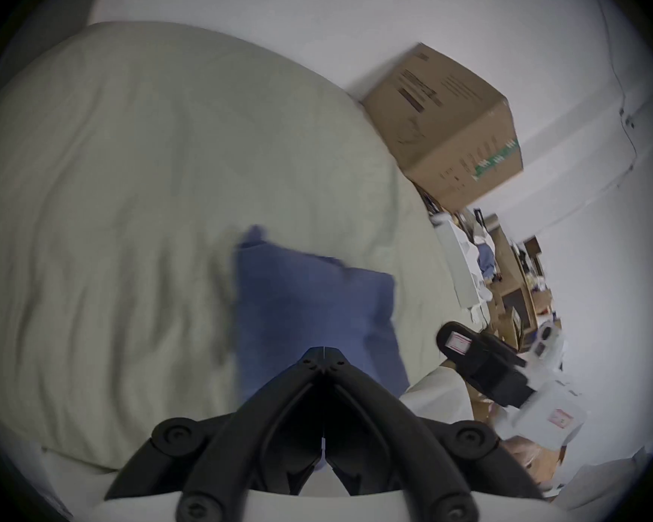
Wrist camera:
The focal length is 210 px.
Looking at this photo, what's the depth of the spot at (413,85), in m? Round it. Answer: 0.67 m
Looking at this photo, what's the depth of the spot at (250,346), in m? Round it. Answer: 0.17 m
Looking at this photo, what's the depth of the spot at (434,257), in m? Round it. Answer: 0.54 m
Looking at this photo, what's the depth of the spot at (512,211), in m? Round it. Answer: 1.93 m
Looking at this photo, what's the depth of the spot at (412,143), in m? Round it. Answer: 0.69 m
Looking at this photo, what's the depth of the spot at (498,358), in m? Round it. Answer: 0.18 m
